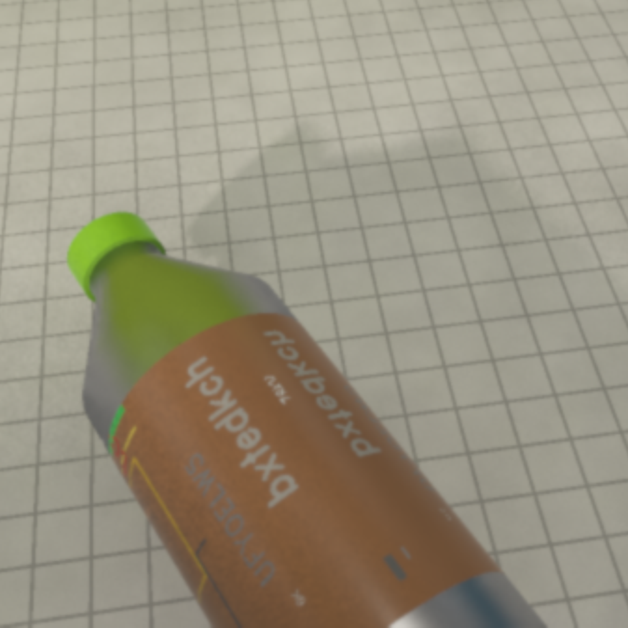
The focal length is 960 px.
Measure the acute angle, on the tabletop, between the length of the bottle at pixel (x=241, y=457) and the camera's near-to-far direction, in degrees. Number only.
32
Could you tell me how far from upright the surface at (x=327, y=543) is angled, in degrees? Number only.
80
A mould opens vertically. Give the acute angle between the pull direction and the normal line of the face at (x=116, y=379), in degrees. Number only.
47
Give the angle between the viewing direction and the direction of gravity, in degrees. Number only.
38
